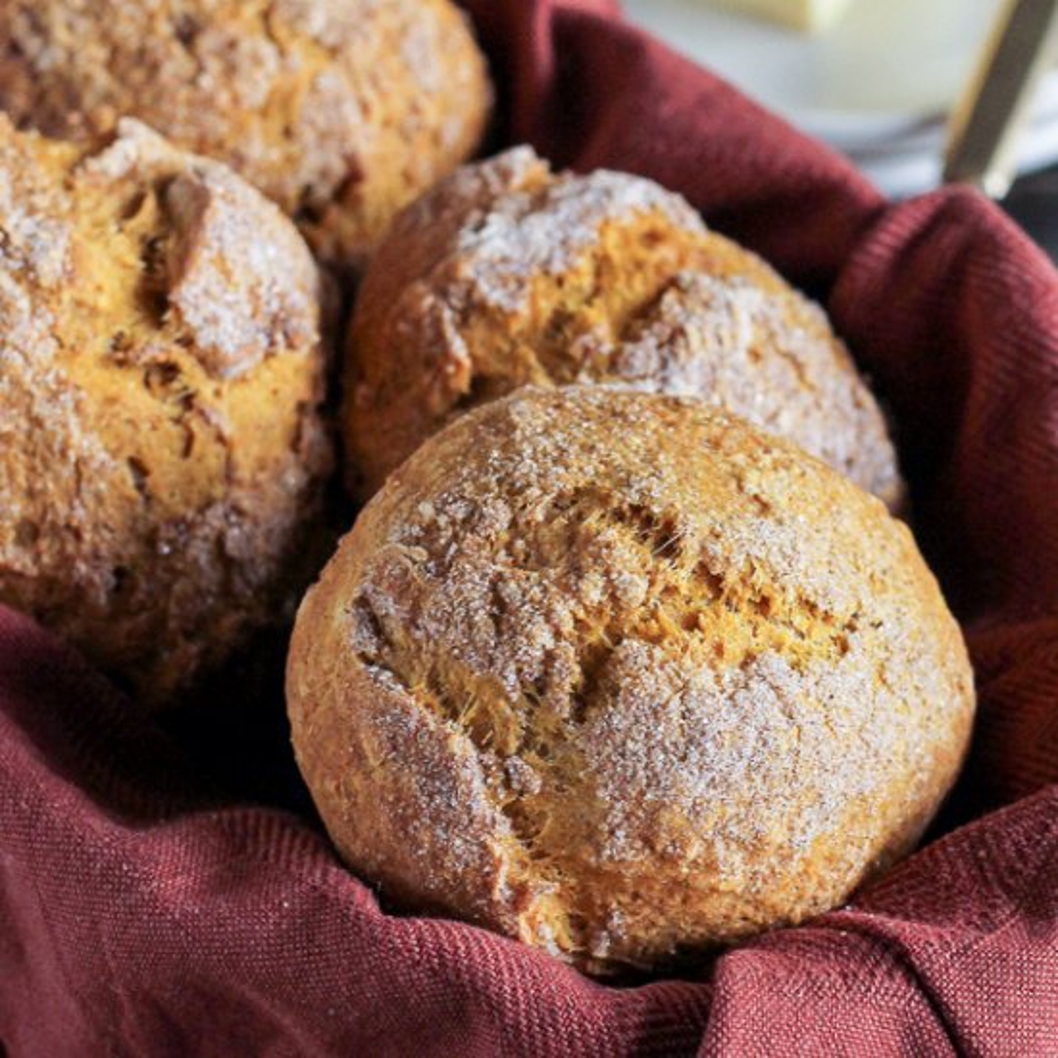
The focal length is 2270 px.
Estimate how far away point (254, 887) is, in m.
0.27
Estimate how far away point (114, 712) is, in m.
0.30
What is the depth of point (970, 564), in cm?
33.3
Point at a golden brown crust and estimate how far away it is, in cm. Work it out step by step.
Location: (622, 681)
Edges: (293, 664), (968, 699)
Size in the image = √((968 - 293)² + (699 - 664)²) = 676 px
Actual size ≈ 8.0 cm
Distance from the camera = focal length · actual size / size in the image = 2270 · 8.0 / 676 = 26.9 cm
